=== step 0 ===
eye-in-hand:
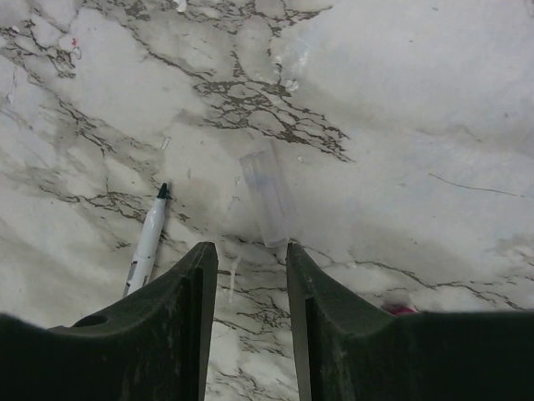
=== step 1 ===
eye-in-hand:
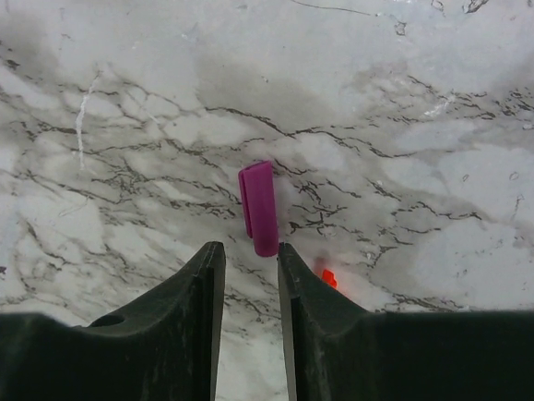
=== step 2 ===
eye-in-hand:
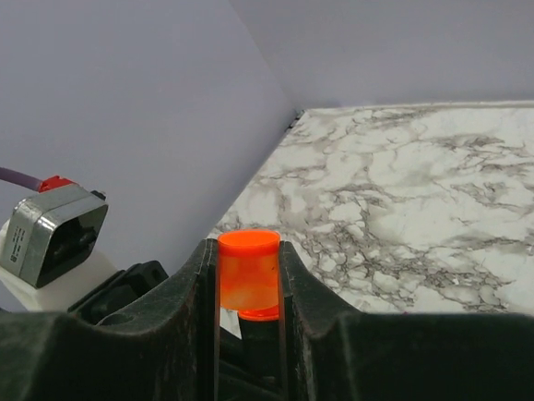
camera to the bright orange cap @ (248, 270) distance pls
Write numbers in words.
One hundred forty-two millimetres.
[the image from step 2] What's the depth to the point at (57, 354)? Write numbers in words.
Thirty-six millimetres.
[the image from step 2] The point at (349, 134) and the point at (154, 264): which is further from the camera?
The point at (349, 134).
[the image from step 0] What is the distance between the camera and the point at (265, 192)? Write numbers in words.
One hundred fifty-nine millimetres.
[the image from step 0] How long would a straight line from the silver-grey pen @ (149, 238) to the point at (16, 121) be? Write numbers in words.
Eighty-two millimetres.
